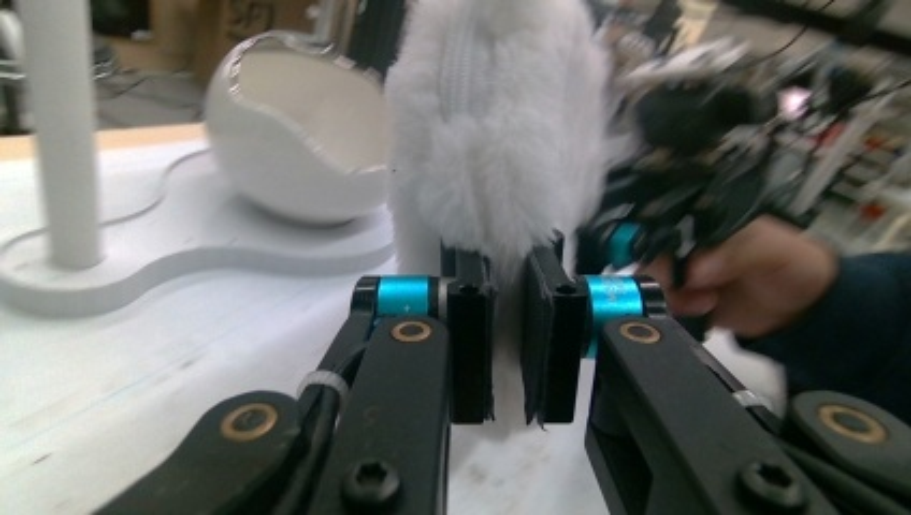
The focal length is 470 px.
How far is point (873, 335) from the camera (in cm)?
24.5
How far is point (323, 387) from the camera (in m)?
0.071
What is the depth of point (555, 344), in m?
0.083
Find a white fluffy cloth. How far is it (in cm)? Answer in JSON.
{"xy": [497, 80], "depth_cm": 12.1}
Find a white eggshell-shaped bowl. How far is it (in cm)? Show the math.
Pixel: (295, 106)
Edge pixels: (296, 33), (296, 219)
Size in pixels = 219 − 33 = 186 px
True size ≈ 12.1 cm
Depth = focal length × true size ÷ size in pixels = 470 × 12.1 ÷ 186 = 30.6 cm
